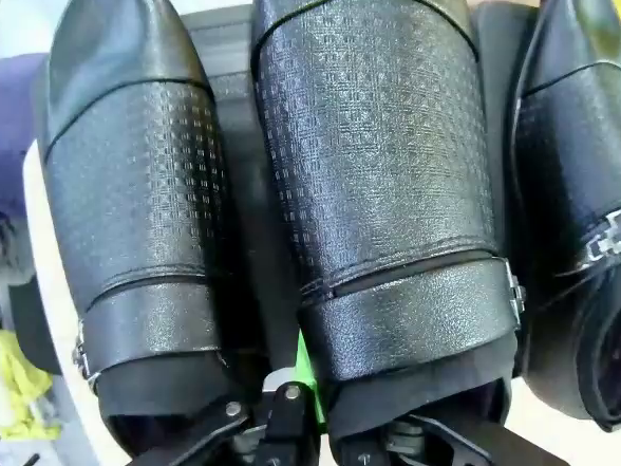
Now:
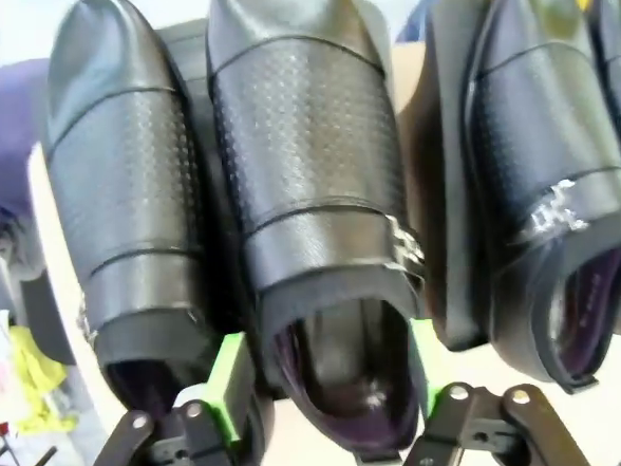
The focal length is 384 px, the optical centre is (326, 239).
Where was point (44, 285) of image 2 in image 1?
[33, 291]
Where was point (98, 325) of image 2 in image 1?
[102, 367]
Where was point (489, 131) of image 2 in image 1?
[537, 153]
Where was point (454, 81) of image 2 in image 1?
[497, 96]
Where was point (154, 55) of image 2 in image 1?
[179, 40]
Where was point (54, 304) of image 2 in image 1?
[43, 312]
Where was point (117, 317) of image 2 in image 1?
[128, 360]
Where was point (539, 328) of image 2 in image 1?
[584, 365]
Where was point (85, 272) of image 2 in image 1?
[85, 296]
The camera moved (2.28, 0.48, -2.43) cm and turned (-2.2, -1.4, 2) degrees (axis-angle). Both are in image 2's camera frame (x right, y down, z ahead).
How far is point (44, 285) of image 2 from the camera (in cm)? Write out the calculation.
In image 1: (33, 291)
Lens distortion: too large to triangulate
Depth ≈ 75.0 cm
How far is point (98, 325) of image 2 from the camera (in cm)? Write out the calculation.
In image 1: (102, 367)
Lens distortion: too large to triangulate
Depth ≈ 13.1 cm
